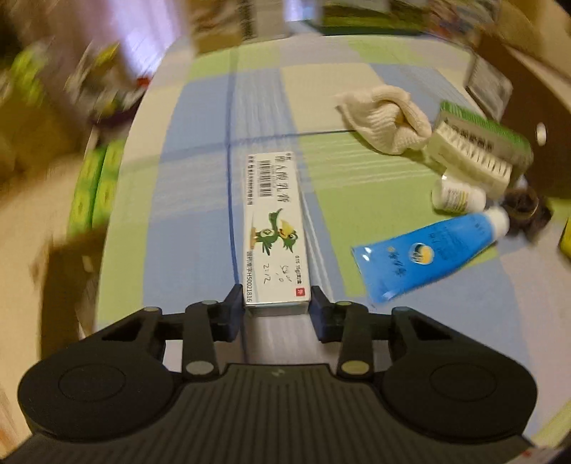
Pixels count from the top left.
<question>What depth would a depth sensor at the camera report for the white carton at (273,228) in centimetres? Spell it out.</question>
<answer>Seventeen centimetres.</answer>
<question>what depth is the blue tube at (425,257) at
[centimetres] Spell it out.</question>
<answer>Seventeen centimetres.</answer>
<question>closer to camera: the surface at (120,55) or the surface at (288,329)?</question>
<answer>The surface at (288,329).</answer>
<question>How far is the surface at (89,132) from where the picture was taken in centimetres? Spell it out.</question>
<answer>Eighty-four centimetres.</answer>
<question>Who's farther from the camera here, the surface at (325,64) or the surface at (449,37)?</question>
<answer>The surface at (449,37).</answer>
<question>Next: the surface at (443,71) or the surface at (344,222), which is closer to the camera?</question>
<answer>The surface at (344,222).</answer>
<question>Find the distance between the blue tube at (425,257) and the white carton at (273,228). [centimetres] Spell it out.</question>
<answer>Eleven centimetres.</answer>
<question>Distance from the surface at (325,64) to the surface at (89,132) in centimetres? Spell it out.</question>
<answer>Ninety-nine centimetres.</answer>
